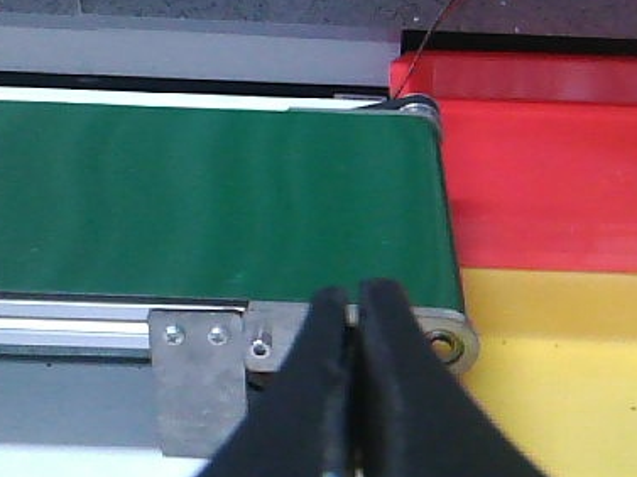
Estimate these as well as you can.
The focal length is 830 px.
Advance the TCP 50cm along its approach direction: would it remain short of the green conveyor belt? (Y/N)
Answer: N
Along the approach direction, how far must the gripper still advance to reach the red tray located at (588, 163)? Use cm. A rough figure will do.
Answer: 39cm
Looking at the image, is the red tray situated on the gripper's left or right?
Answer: right
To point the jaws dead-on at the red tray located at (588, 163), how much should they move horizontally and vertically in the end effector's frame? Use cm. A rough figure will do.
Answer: right by 14cm / down by 14cm
